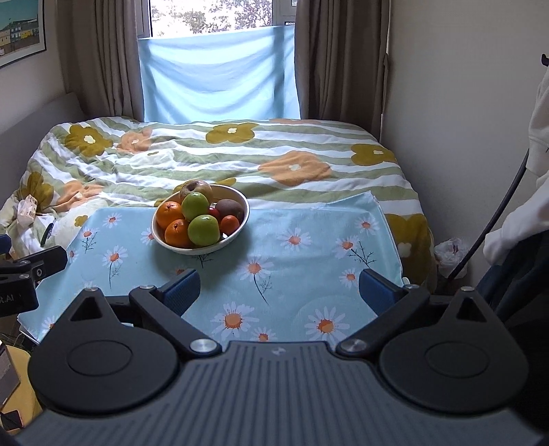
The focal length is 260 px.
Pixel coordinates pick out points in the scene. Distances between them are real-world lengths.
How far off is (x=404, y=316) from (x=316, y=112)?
1675mm

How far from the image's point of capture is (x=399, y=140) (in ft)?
4.070

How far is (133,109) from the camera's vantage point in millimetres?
1532

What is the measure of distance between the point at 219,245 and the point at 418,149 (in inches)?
41.33

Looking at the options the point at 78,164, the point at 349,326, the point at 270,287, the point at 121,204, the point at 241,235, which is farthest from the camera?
the point at 78,164

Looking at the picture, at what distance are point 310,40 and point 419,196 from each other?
106.1 centimetres

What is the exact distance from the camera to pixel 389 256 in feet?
1.383

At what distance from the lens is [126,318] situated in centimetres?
7.5

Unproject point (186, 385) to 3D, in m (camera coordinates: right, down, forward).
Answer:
(-0.019, 0.036, 0.042)

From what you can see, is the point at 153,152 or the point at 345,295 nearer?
the point at 345,295

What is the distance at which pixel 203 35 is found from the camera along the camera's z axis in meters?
1.328

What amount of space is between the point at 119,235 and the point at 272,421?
557mm

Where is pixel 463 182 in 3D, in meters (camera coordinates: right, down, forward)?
(0.677, -0.108, 0.748)

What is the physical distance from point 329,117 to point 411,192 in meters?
0.913

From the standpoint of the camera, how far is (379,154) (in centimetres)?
108.1

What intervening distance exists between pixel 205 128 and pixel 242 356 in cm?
141.0

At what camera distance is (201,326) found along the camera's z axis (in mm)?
334

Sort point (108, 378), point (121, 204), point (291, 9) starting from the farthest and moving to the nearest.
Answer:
point (291, 9) → point (121, 204) → point (108, 378)

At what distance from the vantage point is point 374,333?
0.062 m

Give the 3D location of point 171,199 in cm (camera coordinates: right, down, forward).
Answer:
(-23.2, -2.7, 52.3)

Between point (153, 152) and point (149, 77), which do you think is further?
point (149, 77)

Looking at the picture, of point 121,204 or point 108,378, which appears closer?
point 108,378

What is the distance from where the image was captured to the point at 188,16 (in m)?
1.252
